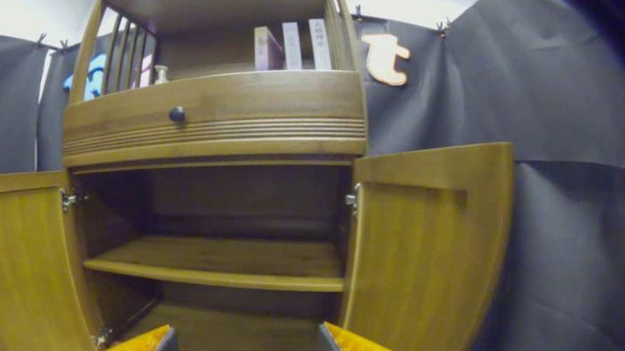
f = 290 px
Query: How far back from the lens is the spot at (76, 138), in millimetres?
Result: 379 millimetres
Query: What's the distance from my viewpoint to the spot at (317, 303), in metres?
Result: 0.760 metres
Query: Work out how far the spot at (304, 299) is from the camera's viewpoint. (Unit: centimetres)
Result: 75.8 centimetres
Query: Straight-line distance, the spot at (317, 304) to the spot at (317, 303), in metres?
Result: 0.004 metres
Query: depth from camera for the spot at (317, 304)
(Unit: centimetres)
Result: 76.0 centimetres
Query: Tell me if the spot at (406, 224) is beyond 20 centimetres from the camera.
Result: Yes
